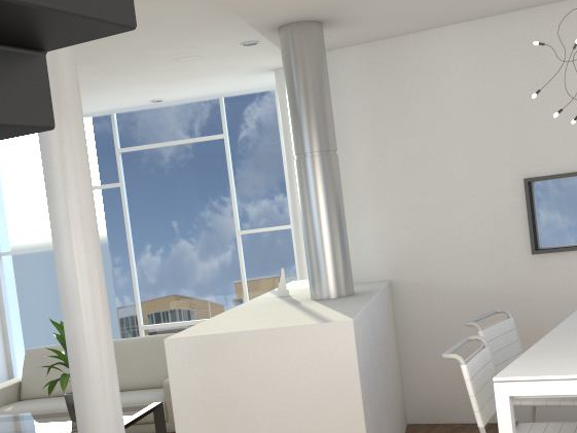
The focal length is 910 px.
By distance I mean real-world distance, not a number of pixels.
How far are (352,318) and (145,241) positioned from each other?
16.4ft

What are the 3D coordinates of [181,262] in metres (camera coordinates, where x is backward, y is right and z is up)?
(-8.18, -0.96, -0.42)

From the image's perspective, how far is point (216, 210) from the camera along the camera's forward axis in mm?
8108

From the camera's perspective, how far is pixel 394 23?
478cm

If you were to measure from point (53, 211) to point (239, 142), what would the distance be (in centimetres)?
523

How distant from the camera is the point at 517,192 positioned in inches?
192

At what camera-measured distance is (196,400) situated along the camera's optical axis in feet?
11.6

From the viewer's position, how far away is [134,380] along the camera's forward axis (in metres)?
6.28

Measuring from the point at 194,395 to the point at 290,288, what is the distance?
6.77 ft

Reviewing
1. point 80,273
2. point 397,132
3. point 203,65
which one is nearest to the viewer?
point 80,273

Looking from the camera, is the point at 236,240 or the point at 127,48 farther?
the point at 236,240

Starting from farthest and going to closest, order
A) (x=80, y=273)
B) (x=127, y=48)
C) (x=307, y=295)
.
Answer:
(x=127, y=48) → (x=307, y=295) → (x=80, y=273)

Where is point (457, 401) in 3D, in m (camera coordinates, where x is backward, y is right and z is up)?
(-5.08, 0.95, -1.04)

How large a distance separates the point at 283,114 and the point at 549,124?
2.56 meters

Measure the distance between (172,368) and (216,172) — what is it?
4.66 m

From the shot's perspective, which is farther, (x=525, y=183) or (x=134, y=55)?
(x=134, y=55)

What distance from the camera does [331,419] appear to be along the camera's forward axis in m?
3.43

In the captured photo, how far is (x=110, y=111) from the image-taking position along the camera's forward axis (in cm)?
809

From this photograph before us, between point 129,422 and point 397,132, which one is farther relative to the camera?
point 397,132

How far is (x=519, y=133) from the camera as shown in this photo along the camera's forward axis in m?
4.86

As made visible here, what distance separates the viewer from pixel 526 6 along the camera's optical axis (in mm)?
4758

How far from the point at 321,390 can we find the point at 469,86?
2.22m

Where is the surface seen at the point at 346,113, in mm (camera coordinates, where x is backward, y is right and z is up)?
(-5309, 334, 592)
